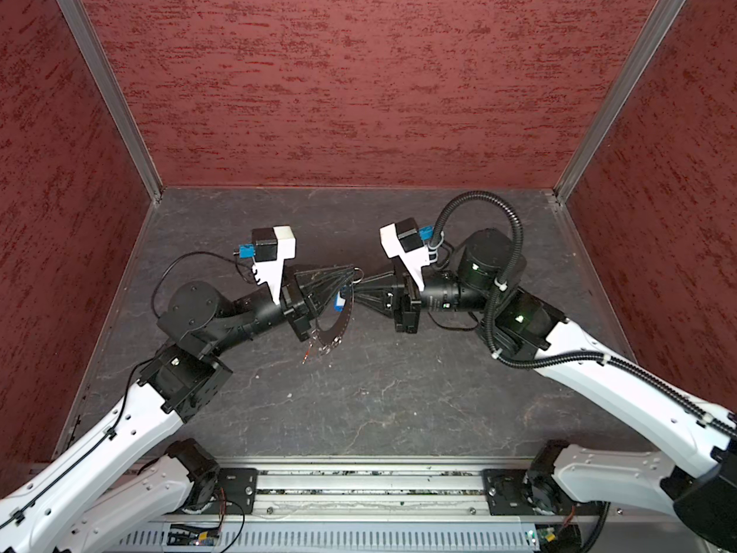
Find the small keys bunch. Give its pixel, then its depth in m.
(356, 336), 0.952 m
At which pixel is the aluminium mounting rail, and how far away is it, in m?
(315, 490), 0.770 m
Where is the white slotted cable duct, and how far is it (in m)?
(177, 540), 0.735 m
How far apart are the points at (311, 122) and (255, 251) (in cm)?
67.7
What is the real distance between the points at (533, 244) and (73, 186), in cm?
109.8
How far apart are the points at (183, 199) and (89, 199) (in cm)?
28.8
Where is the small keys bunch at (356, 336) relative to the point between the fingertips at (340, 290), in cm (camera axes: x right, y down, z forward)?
3.5, 15.5, 36.6
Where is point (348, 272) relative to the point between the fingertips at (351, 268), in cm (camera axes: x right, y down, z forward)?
-0.4, 0.4, -0.3
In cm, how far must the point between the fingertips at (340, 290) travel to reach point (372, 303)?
4.8
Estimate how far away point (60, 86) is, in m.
0.855
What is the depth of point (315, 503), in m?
0.751
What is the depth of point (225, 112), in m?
1.069
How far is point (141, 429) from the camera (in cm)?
46.3
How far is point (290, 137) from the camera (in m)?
1.128
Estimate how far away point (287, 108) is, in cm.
105.6
